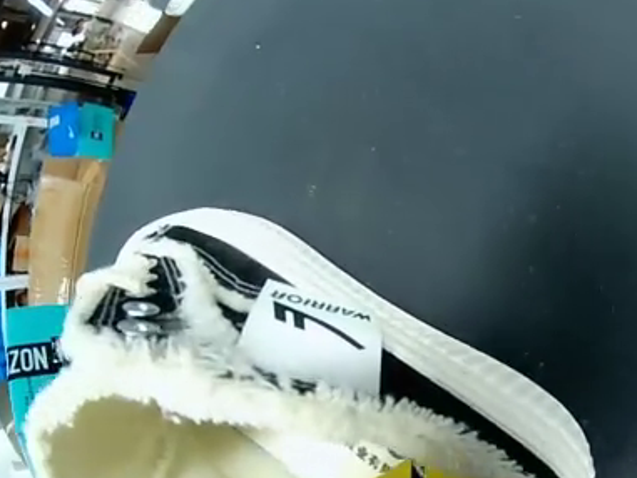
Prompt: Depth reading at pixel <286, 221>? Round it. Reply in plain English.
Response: Roughly 0.17 metres.

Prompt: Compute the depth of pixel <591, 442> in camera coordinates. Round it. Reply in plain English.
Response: I'd say 0.07 metres.

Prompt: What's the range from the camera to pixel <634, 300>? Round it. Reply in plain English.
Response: Roughly 0.07 metres from the viewpoint.

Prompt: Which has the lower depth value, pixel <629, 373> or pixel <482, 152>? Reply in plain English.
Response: The closer one is pixel <629, 373>.

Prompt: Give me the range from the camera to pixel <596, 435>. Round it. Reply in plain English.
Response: It's about 0.07 metres away.

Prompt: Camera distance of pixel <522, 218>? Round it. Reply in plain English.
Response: Depth: 0.10 metres.

